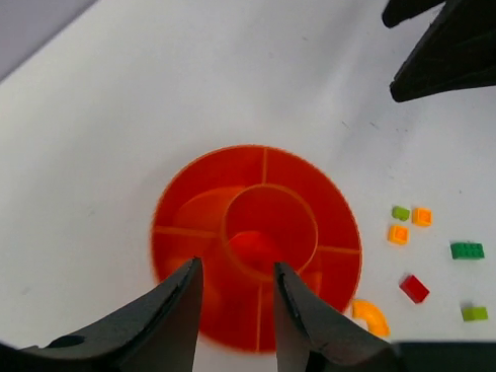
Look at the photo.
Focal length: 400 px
the small round orange dish at column 247, row 208 from gripper fingertips: 13.7 centimetres
hand lateral shift for the green brick at column 461, row 250: right: 21.9 centimetres
depth reading for the small orange lego at column 398, row 235: 39.7 centimetres
forward TCP travel left to the green brick at column 461, row 250: 15.5 centimetres
